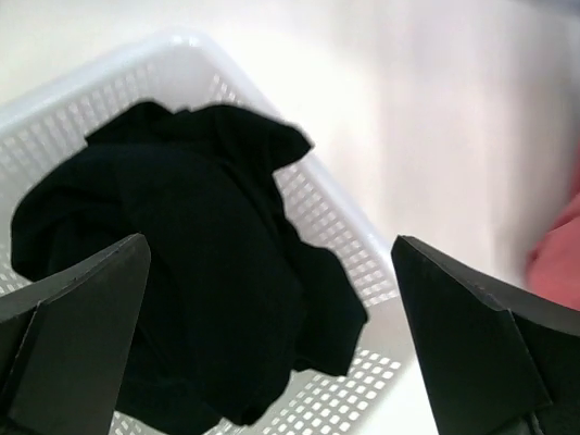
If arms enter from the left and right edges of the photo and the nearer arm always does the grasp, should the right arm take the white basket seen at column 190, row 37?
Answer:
No
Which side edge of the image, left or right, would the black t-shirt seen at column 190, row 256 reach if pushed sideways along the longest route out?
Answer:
Right
